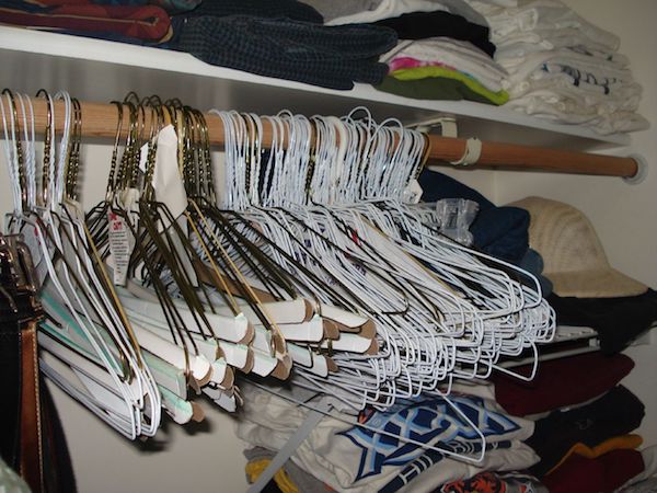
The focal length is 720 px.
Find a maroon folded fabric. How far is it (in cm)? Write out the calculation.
Pixel: (561, 382)
Opposite edges: (496, 399), (633, 364)
Size in the image = sqrt((633 - 496)^2 + (399 - 364)^2) = 141 px
Real size: about 25.7 cm
Distance from the camera = focal length * real size / size in the image = 720 * 25.7 / 141 = 131.2 cm
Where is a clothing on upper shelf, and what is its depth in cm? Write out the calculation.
Pixel: (289, 48)
Opposite edges: (177, 37), (385, 66)
Size in the image = sqrt((385 - 177)^2 + (66 - 37)^2) = 210 px
Real size: about 28.4 cm
Distance from the camera = focal length * real size / size in the image = 720 * 28.4 / 210 = 97.4 cm
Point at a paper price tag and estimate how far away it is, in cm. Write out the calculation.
Pixel: (119, 247)
Opposite edges: (116, 214), (123, 285)
Size in the image = sqrt((123 - 116)^2 + (285 - 214)^2) = 71 px
Real size: about 8.4 cm
Distance from the camera = focal length * real size / size in the image = 720 * 8.4 / 71 = 85.2 cm
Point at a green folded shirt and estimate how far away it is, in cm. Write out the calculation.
Pixel: (439, 86)
Opposite edges: (375, 86), (508, 95)
Size in the image = sqrt((508 - 375)^2 + (95 - 86)^2) = 133 px
Real size: about 21.1 cm
Distance from the camera = focal length * real size / size in the image = 720 * 21.1 / 133 = 114.2 cm
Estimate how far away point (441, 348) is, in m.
0.871
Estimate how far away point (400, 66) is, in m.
1.114
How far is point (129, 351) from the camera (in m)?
0.744
